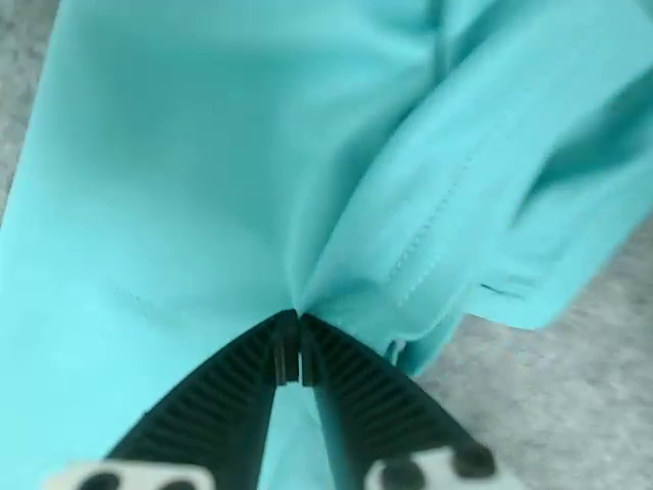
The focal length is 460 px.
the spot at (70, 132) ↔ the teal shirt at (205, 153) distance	1.8 inches
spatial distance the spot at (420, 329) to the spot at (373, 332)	0.6 inches
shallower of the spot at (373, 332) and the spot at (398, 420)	the spot at (398, 420)
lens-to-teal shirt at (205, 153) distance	5.4 inches
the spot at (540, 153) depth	5.2 inches
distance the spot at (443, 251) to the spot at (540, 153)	1.5 inches
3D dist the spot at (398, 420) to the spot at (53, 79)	5.4 inches
